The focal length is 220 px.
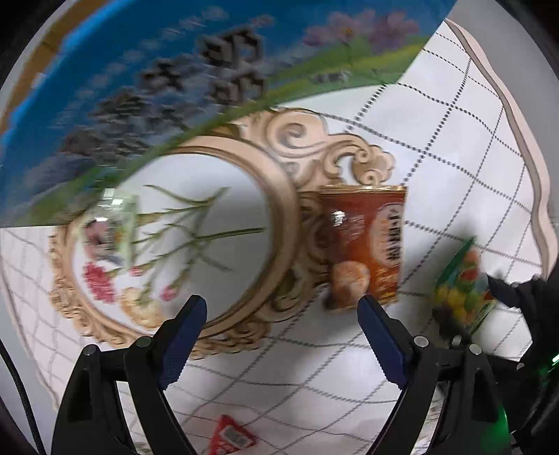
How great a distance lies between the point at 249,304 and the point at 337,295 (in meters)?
0.06

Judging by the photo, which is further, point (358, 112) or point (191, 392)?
point (191, 392)

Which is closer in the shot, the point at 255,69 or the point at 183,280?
the point at 255,69

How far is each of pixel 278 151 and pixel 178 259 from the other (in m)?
0.10

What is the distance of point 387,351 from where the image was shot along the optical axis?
0.07 m

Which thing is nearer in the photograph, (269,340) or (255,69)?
(255,69)

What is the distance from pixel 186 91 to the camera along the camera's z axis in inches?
3.14

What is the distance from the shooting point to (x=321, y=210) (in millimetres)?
136

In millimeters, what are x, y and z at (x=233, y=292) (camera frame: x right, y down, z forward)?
(-37, 38, 143)

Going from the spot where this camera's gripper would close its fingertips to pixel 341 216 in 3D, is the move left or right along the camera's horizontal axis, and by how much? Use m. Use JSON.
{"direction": "right", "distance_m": 0.036}

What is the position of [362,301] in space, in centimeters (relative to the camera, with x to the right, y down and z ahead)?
(4.0, 3.3, 10.4)

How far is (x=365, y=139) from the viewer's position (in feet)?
0.42

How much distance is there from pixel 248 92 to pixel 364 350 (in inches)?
8.01

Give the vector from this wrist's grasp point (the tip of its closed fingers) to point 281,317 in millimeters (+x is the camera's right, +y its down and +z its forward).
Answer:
(-4, 23, 18)

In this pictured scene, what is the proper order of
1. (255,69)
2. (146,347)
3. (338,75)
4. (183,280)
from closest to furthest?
1. (146,347)
2. (255,69)
3. (338,75)
4. (183,280)

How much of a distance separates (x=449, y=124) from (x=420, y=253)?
0.11m

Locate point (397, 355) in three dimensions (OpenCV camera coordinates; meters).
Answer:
(0.043, 0.045, 0.067)

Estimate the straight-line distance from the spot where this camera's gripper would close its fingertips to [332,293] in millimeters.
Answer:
35

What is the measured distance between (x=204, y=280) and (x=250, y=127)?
0.358ft

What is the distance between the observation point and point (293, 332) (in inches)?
5.97

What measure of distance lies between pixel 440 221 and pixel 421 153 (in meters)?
0.05

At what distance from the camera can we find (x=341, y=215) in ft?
0.44

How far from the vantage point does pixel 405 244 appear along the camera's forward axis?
137 millimetres

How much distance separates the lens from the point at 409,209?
0.13 m

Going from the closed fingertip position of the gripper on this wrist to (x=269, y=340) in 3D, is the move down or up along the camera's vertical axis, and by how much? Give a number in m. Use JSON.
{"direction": "down", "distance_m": 0.044}

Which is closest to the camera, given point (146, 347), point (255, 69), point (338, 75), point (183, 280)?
point (146, 347)

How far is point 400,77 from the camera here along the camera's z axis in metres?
0.12
